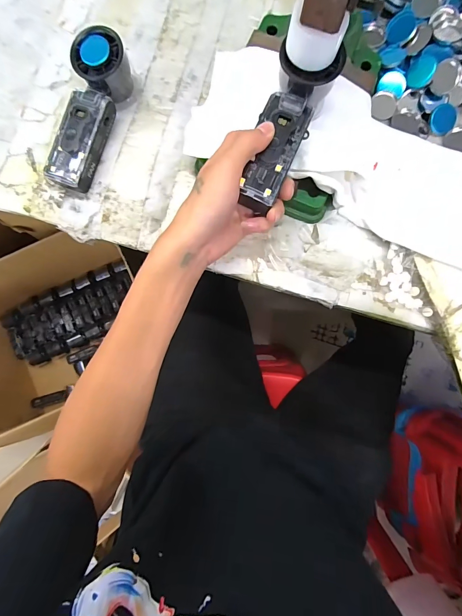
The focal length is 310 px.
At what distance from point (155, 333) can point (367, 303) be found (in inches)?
9.07

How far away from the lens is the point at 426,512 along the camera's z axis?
689 millimetres

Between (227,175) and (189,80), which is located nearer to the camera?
(227,175)

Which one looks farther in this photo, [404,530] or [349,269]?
[404,530]

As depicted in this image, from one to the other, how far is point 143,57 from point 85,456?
1.457ft

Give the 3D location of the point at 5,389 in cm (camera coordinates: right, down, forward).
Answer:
(-69.9, 25.3, 96.1)

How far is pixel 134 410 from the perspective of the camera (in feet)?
0.895

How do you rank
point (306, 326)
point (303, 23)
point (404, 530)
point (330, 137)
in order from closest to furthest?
point (303, 23), point (330, 137), point (404, 530), point (306, 326)

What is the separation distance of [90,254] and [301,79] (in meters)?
0.919

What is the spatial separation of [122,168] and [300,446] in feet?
1.369

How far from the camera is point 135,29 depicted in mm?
383

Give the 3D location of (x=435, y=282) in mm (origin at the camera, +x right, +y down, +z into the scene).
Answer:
(215, -27, 325)

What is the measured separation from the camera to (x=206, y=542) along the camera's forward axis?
27.6cm

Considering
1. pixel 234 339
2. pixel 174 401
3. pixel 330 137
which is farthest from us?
pixel 234 339

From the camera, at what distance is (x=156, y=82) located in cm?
37.0

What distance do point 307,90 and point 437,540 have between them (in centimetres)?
87.5

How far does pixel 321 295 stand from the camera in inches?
13.72

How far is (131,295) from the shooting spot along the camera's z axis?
0.857 feet

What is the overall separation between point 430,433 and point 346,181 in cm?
72.2

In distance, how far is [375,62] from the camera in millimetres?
354

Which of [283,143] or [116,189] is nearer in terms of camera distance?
[283,143]

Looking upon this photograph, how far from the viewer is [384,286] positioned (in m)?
0.339

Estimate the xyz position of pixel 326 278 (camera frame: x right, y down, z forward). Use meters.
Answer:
(0.109, -0.034, 0.352)
